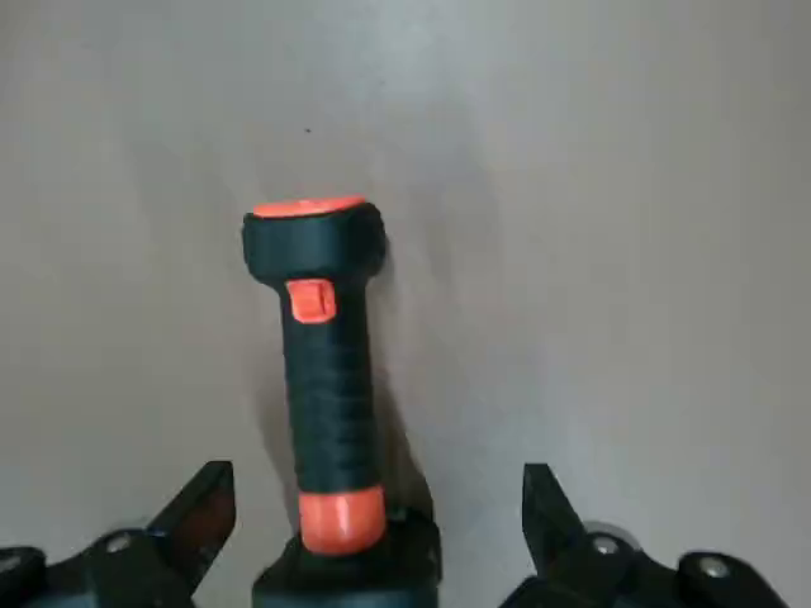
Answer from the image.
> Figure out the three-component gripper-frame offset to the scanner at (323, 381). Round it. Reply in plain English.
The gripper-frame move from the fingertips to the scanner at (323, 381) is 2 cm to the left, 2 cm up and 2 cm forward.
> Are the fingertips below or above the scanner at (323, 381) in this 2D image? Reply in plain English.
In the 2D image, the fingertips are below the scanner at (323, 381).
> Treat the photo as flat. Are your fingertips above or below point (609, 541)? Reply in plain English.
In the photo, the fingertips are above point (609, 541).
